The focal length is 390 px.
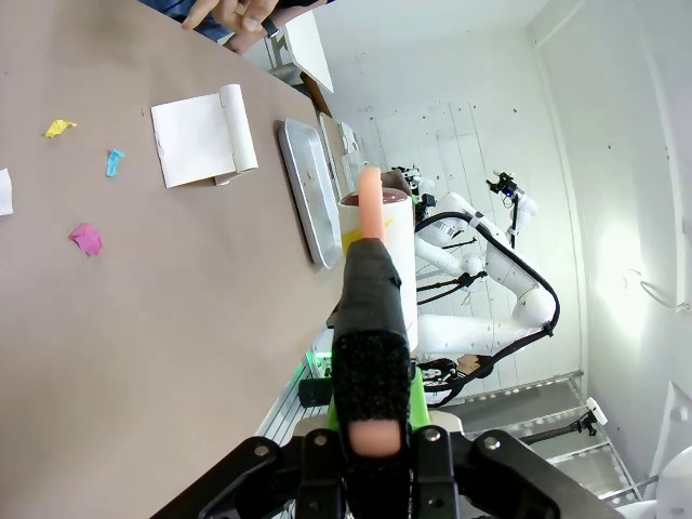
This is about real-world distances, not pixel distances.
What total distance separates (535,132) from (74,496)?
4101 mm

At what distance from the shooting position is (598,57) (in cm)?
227.7

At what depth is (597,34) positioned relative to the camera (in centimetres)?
214.6

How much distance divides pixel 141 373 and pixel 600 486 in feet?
12.224

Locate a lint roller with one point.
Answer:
(378, 226)

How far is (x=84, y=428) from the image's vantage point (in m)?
0.240

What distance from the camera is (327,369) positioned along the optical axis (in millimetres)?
1104

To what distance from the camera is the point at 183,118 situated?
1.357 feet

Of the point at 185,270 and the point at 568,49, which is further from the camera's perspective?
the point at 568,49

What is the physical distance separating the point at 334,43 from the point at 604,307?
11.863 ft

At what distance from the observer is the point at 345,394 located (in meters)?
0.095

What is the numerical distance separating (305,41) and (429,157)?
2.606 metres

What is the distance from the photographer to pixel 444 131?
11.893 ft

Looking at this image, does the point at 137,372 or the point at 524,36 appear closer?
the point at 137,372

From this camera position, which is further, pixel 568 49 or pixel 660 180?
pixel 568 49

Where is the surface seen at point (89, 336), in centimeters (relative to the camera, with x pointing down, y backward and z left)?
(5.9, -27.1, 21.2)

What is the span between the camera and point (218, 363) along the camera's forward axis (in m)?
0.454

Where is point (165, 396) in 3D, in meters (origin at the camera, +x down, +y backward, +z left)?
(0.130, -0.346, 0.179)
